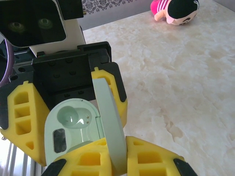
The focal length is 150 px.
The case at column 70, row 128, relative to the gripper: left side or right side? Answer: left
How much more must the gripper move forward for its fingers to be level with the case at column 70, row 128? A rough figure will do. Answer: 1 centimetre
